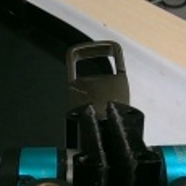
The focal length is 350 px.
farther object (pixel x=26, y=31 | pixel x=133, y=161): Pixel x=26, y=31
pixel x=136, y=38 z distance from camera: 403 mm
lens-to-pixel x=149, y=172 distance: 79 mm
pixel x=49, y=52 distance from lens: 358 mm
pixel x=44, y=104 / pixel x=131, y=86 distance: 84 mm
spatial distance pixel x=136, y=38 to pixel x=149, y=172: 334 mm
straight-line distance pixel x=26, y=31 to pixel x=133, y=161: 318 mm
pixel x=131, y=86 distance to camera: 336 mm
